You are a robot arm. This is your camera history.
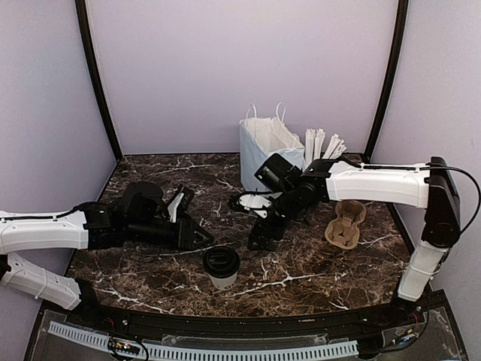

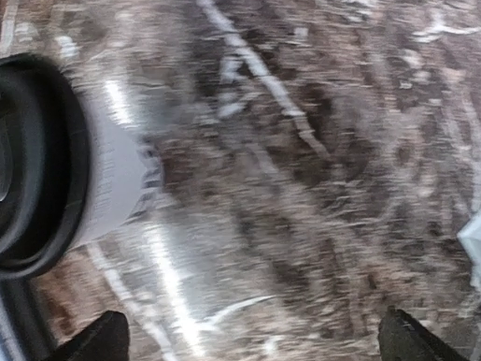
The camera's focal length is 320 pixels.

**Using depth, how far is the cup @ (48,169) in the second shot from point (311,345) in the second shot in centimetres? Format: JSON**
{"value_cm": 19.1}

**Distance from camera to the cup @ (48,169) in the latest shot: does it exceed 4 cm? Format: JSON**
{"value": true}

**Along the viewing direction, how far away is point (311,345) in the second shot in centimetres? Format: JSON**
{"value_cm": 19.5}

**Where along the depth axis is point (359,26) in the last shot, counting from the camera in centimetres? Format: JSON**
{"value_cm": 19.8}

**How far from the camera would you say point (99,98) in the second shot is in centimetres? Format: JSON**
{"value_cm": 21.6}

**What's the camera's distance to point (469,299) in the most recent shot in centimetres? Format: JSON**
{"value_cm": 18.3}

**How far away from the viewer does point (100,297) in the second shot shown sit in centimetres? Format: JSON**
{"value_cm": 21.1}

